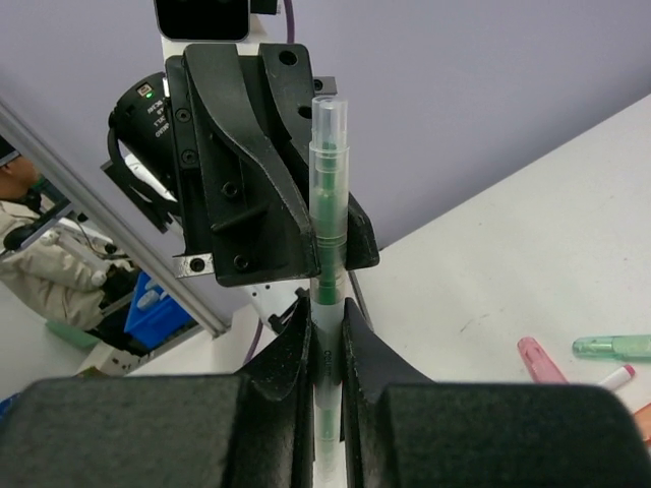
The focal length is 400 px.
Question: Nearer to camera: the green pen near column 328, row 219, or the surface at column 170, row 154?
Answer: The green pen near column 328, row 219.

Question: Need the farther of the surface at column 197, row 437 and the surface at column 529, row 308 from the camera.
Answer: The surface at column 529, row 308.

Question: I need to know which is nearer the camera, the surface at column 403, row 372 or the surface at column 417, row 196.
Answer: The surface at column 403, row 372.

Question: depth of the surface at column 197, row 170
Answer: 16.3 centimeters.

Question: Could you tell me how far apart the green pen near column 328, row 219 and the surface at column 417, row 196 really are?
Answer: 69.7 centimeters.

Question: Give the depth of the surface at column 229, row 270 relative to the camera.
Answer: 15.5 centimeters.

